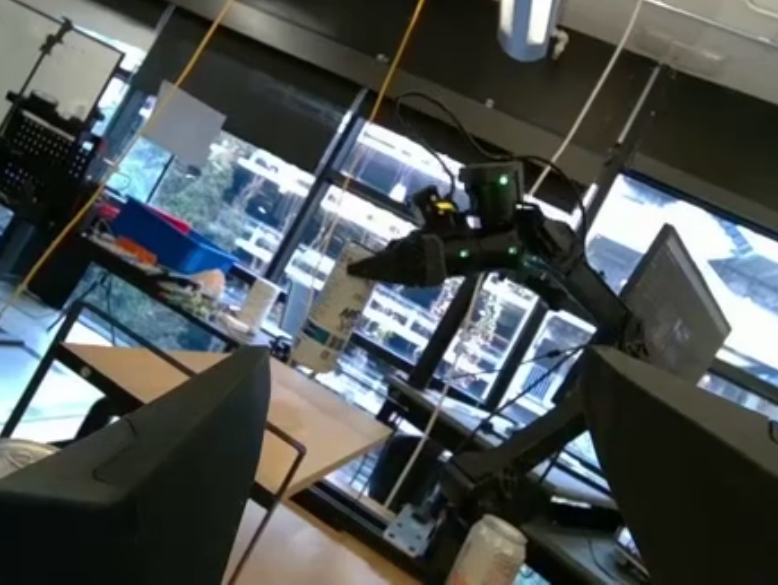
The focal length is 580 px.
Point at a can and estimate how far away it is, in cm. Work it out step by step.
Pixel: (346, 295)
Edge pixels: (308, 368), (366, 250)
Size in the image = sqrt((366 - 308)**2 + (368 - 250)**2) = 131 px
Real size ~ 15.3 cm
Distance = focal length * real size / size in the image = 580 * 15.3 / 131 = 67.7 cm
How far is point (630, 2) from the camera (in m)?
2.954
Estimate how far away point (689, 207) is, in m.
3.234
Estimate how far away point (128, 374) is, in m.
0.435
